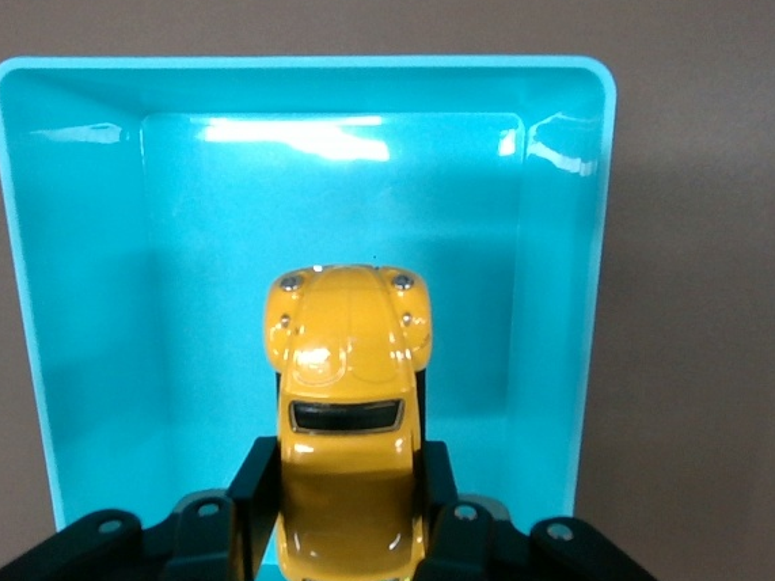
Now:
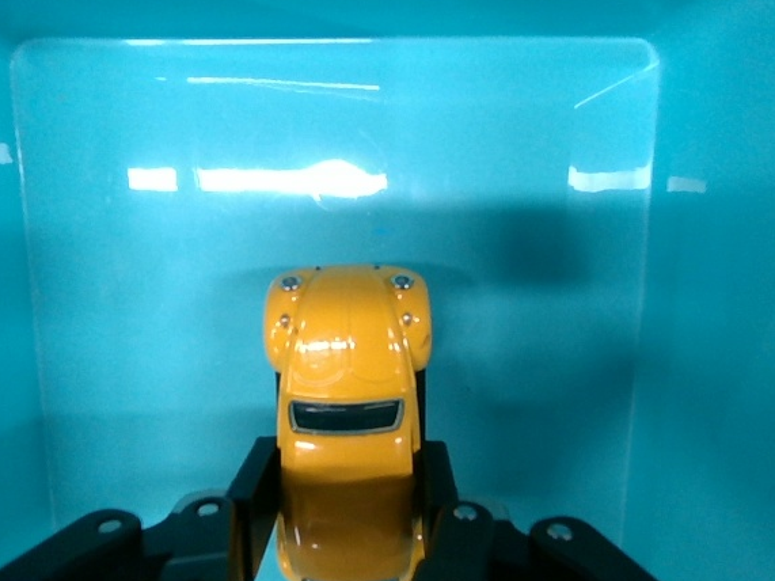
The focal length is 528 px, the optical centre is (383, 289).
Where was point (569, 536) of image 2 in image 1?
on the gripper
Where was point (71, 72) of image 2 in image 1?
[174, 132]
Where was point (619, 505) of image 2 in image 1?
[503, 397]
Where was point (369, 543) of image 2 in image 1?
moved
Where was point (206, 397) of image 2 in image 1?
[254, 326]
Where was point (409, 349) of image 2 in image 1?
moved
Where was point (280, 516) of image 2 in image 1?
on the gripper
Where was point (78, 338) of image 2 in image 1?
[177, 290]
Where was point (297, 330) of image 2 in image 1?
moved
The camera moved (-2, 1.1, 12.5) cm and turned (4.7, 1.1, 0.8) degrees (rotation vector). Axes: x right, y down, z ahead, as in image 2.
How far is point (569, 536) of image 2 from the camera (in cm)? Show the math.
Match in image 1: it moves with the camera, so can't triangulate
Depth ≈ 10.6 cm
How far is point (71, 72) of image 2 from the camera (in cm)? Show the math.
Match in image 1: (174, 132)
Lens distortion: small
Without the rotation = (174, 132) rotated by (-4.7, -1.1, -0.8) degrees = (165, 180)
Disparity in y = 180 - 72 = 108 px
Pixels from centre = 180 - 289 = -109 px
Depth = (focal length · move down - pixels from centre · move ahead) / disparity = (528 · 1.1 - (-109) · 12.5) / 108 = (580.8 - (-1362.5)) / 108 = 1943.3 / 108 = 18.0 cm
